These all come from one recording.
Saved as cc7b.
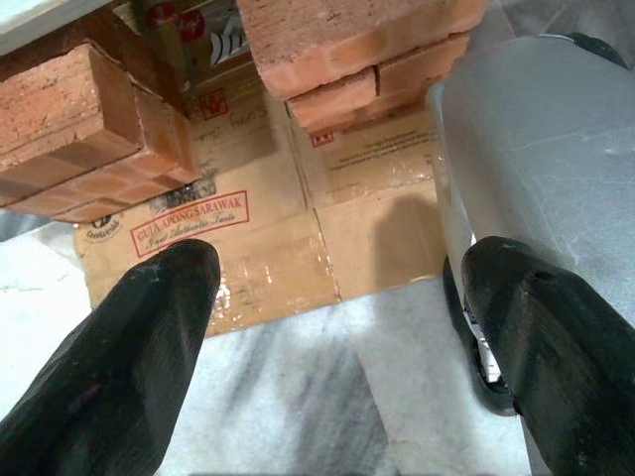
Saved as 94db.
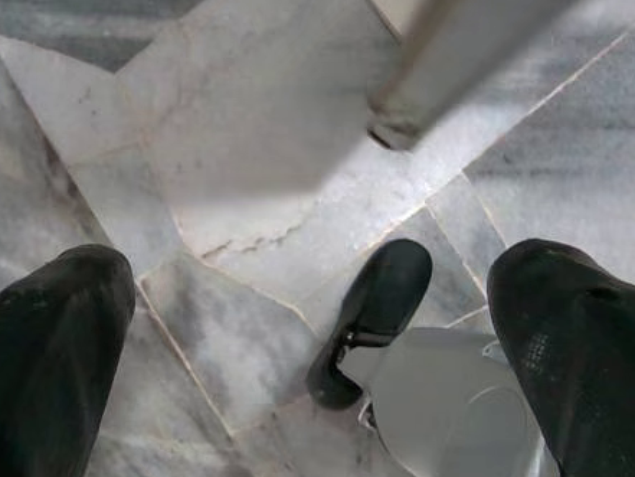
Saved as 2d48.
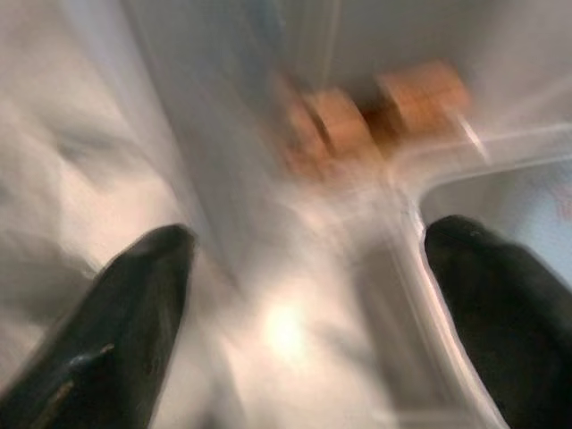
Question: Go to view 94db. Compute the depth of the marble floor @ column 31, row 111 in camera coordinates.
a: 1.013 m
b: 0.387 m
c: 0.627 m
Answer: c

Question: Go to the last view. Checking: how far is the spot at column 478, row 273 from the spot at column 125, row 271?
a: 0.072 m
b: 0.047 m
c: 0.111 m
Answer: a

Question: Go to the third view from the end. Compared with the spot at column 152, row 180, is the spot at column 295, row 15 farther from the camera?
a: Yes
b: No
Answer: b

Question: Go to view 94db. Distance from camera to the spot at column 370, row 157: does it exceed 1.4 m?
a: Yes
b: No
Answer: b

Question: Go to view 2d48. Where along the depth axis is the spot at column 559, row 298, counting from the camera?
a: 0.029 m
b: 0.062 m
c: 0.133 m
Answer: b

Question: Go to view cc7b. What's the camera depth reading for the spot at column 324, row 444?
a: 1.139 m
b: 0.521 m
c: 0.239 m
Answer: b

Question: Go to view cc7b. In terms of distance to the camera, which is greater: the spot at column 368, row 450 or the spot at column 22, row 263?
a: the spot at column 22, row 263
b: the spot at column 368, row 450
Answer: a

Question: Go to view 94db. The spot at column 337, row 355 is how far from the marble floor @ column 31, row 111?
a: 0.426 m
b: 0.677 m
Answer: a

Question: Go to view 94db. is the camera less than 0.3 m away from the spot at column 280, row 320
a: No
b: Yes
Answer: a

